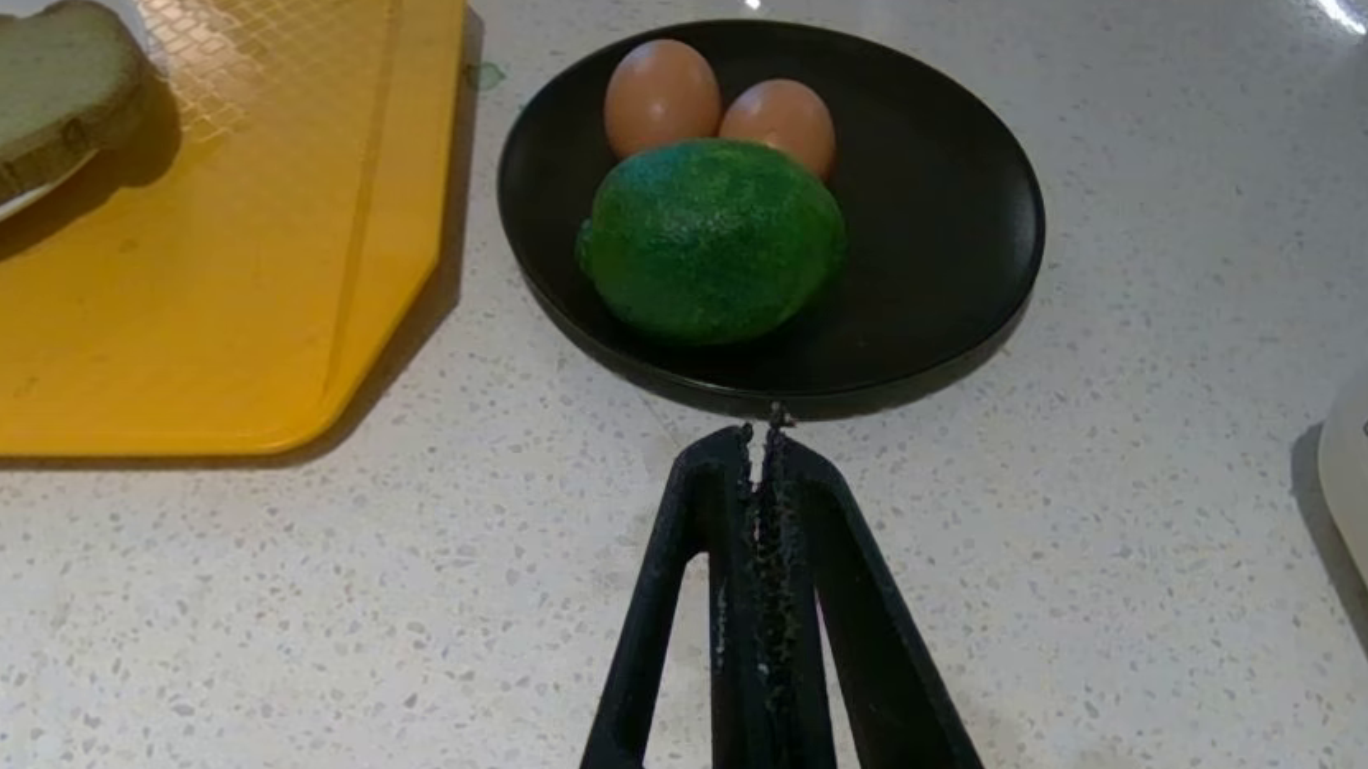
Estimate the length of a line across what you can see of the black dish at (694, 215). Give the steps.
Actual span ≈ 19.9 cm
Opposite edges: (498, 209), (1044, 226)
Span in pixels = √((1044 − 498)² + (226 − 209)²) = 546 px
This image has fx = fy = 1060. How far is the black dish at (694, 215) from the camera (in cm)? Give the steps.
Depth = focal length × actual span ÷ span in pixels = 1060 × 19.9 ÷ 546 = 38.6 cm
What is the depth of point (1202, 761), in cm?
30.2
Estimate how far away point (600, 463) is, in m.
0.34
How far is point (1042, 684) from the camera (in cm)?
31.2
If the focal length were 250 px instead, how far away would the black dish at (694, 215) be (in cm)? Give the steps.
Depth = focal length × actual span ÷ span in pixels = 250 × 19.9 ÷ 546 = 9.1 cm
